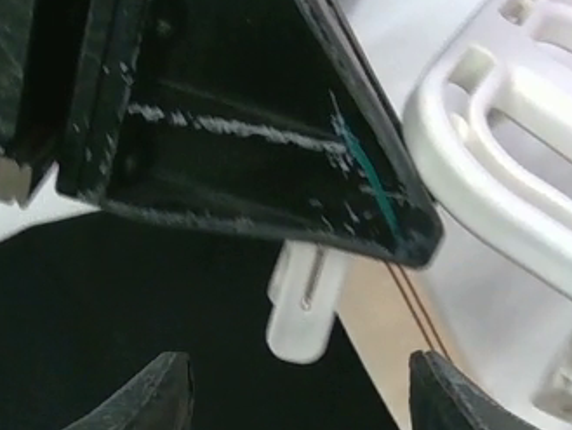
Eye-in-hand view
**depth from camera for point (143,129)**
About 0.157 m

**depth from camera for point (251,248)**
About 0.299 m

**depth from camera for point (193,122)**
About 0.160 m

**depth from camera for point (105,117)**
About 0.148 m

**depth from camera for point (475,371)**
About 0.274 m

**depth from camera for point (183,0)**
About 0.146 m

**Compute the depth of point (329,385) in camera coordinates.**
About 0.269 m

